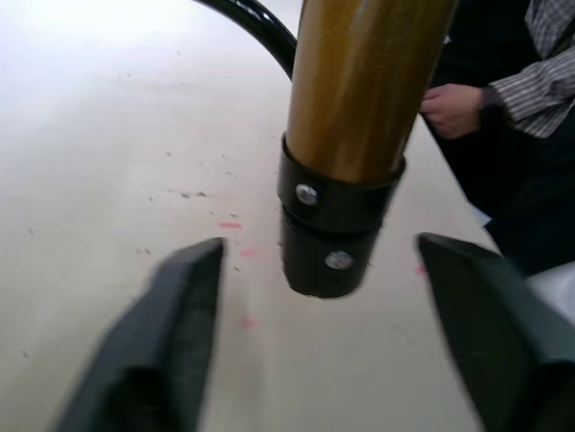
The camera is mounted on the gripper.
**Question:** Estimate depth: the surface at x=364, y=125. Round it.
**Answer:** 7 cm

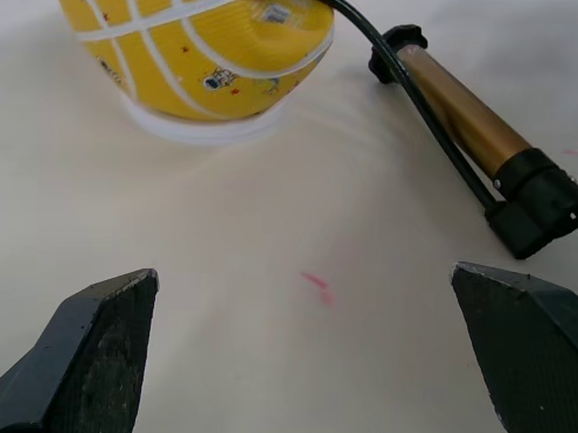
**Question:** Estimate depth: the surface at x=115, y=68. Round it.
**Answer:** 24 cm

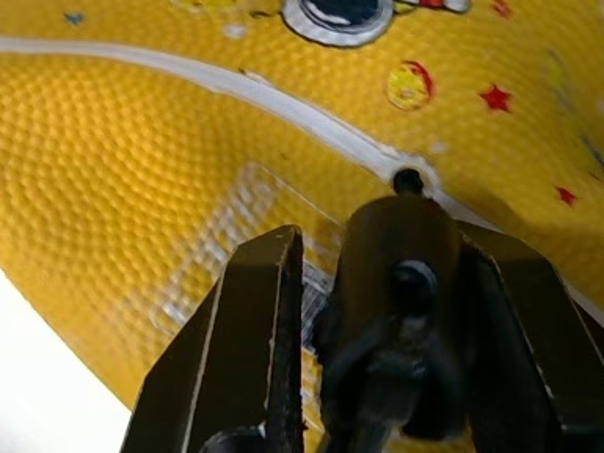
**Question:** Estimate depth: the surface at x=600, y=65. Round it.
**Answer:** 7 cm

